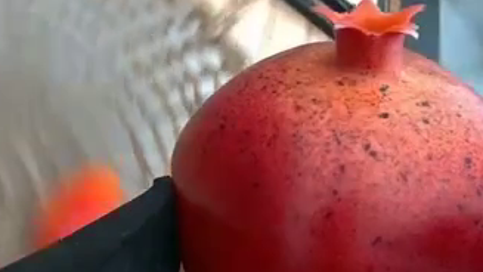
### How far left or right should I steer the arm to line up with the dark red speckled pomegranate in meters? Reply in plain English.
I'd say 0.004 m to the left.

